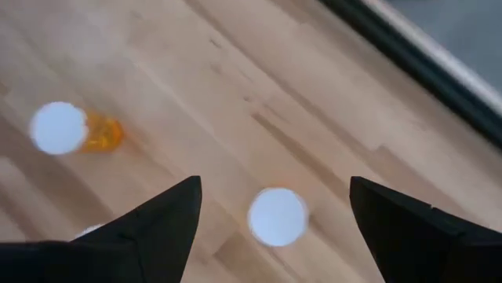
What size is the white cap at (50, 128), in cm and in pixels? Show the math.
True span ~ 4.8 cm
Edge pixels: (30, 128), (86, 128)
Apparent span = 86 - 30 = 56 px
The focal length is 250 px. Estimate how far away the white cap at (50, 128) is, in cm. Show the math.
Depth = focal length * true span / apparent span = 250 * 4.8 / 56 = 21.4 cm
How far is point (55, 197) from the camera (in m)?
0.280
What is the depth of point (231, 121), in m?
0.270
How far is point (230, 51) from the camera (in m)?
0.274
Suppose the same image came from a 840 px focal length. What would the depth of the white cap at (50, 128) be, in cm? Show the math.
Depth = focal length * true span / apparent span = 840 * 4.8 / 56 = 72.0 cm
